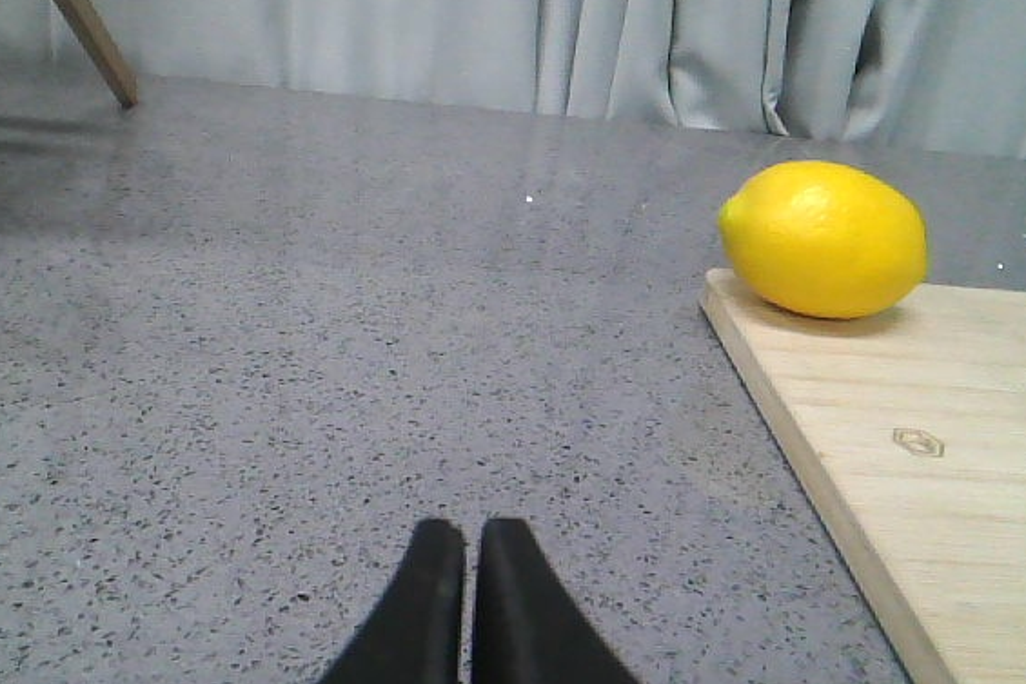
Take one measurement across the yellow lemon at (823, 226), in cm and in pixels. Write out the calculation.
Real span ≈ 6.4 cm
Edges: (823, 162), (823, 318)
Span in pixels = 318 − 162 = 156 px
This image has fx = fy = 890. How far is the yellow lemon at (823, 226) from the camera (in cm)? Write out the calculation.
Depth = focal length × real span ÷ span in pixels = 890 × 6.4 ÷ 156 = 36.5 cm
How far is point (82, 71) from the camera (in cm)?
68.6
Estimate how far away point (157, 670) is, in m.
0.221
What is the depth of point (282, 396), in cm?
33.0
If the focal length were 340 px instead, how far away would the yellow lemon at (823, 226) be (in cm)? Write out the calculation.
Depth = focal length × real span ÷ span in pixels = 340 × 6.4 ÷ 156 = 13.9 cm
